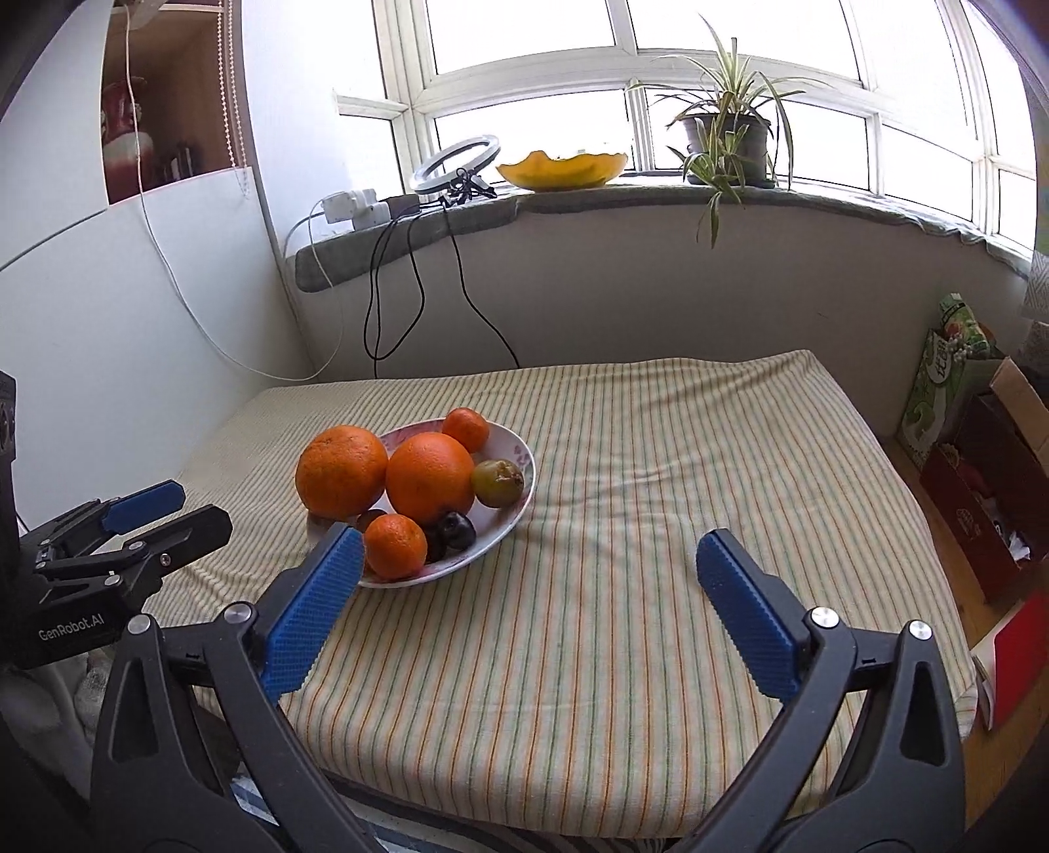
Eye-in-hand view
Prompt: After rotating the image a quarter turn to the left, would the pot plant sit below or above the green-brown persimmon?
Response: above

Prompt: If you average the pixel positions of the pot plant and the dark plum, is the result to the left or right of the pot plant?
Response: left

